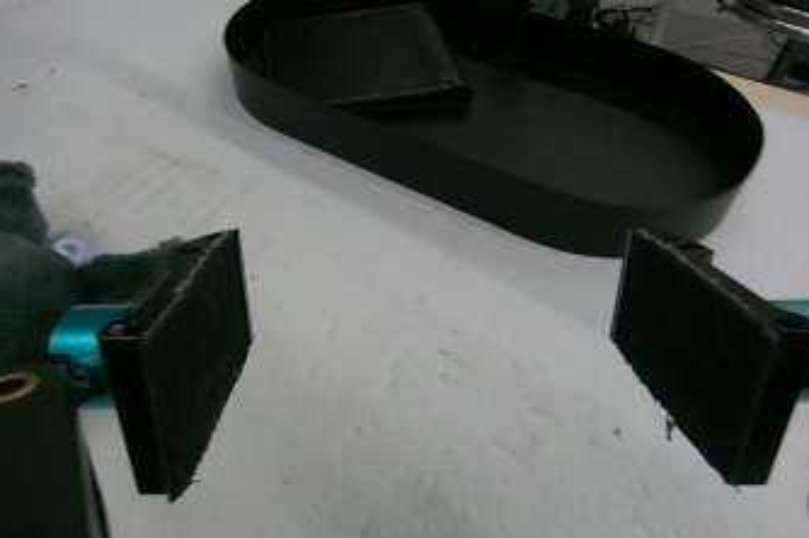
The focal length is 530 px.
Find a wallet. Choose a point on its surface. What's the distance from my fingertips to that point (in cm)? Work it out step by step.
Where the fingertips would meet: at (430, 330), depth ≈ 11.2 cm
Wallet: at (366, 59), depth ≈ 30.6 cm
Ahead = object depth − fingertip depth = 30.6 − 11.2 = 19.4 cm
Right of the fingertips ≈ -2.1 cm
Down from the fingertips ≈ -14.4 cm
Total distance = √(ahead² + right² + down²) = √(19.4² + (-2.1)² + (-14.4)²) = 24.3 cm
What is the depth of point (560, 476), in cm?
16.4
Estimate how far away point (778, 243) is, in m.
0.239
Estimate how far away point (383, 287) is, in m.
0.214
